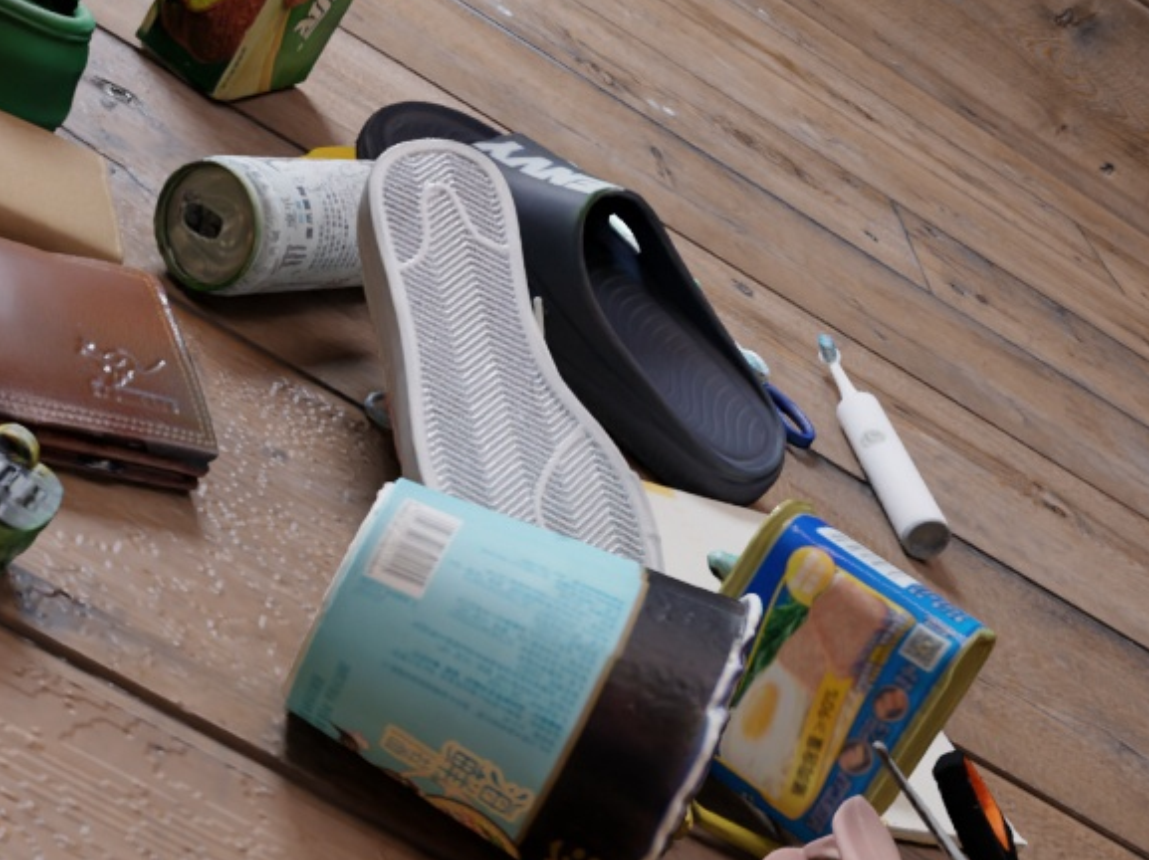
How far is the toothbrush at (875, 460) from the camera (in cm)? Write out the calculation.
Edge pixels: (820, 335), (936, 557)
Actual size across the line of sight ≈ 14.6 cm
Size in pixels = √((936 − 820)² + (557 − 335)²) = 250 px
Focal length ≈ 1830 px
Distance from the camera = focal length × actual size / size in pixels = 1830 × 14.6 / 250 = 106.9 cm
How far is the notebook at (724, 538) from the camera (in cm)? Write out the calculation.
Edge pixels: (646, 501), (927, 828)
Actual size across the line of sight ≈ 18.5 cm
Size in pixels = √((927 − 646)² + (828 − 501)²) = 431 px
Distance from the camera = focal length × actual size / size in pixels = 1830 × 18.5 / 431 = 78.5 cm
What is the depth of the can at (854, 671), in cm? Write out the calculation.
Edge pixels: (924, 584), (767, 823)
Actual size across the line of sight ≈ 10.2 cm
Size in pixels = √((924 − 767)² + (823 − 584)²) = 286 px
Distance from the camera = focal length × actual size / size in pixels = 1830 × 10.2 / 286 = 65.3 cm
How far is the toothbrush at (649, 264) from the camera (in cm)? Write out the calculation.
Edge pixels: (579, 171), (732, 387)
Actual size across the line of sight ≈ 15.4 cm
Size in pixels = √((732 − 579)² + (387 − 171)²) = 265 px
Distance from the camera = focal length × actual size / size in pixels = 1830 × 15.4 / 265 = 106.3 cm
